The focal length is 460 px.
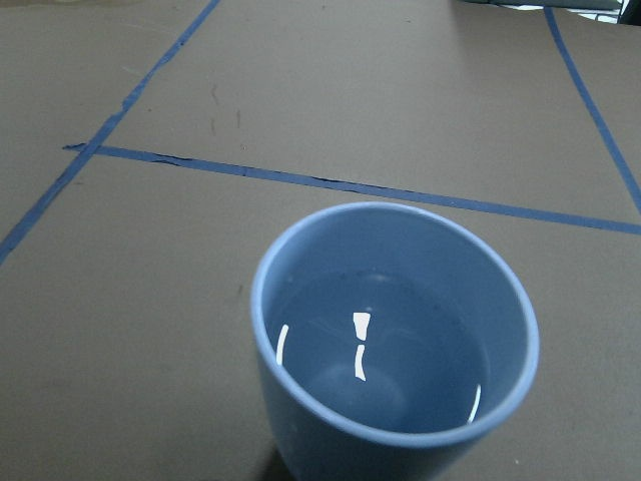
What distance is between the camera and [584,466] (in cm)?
20.5

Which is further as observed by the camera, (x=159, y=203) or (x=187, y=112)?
(x=187, y=112)

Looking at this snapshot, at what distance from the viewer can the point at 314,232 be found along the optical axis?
15.1 cm

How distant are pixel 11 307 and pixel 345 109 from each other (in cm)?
27.9

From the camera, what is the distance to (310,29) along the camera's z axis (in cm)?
49.9

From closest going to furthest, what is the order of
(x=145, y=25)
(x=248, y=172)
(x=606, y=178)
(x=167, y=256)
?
(x=167, y=256)
(x=248, y=172)
(x=606, y=178)
(x=145, y=25)

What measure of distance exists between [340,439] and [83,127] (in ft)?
1.072

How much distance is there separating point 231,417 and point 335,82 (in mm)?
315

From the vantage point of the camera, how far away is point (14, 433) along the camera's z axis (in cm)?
19.5

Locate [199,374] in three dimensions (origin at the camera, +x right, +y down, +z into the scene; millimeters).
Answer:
(-58, 64, 220)

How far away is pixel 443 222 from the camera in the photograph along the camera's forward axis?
14.9cm

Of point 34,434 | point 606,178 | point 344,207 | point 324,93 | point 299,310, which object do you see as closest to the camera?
point 344,207

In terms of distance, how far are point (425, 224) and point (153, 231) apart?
0.187 m

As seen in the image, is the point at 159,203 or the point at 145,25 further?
the point at 145,25

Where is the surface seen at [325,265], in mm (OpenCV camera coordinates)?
(1, 9, 164)

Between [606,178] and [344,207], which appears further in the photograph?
[606,178]

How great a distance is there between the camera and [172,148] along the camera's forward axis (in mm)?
339

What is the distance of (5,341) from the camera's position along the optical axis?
0.733 ft

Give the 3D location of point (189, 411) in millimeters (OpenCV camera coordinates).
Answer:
(-59, 77, 208)

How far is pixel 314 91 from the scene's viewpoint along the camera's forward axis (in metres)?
0.410

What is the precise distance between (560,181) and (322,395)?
254mm

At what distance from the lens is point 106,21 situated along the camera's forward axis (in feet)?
1.560

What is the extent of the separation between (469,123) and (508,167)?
0.062 meters
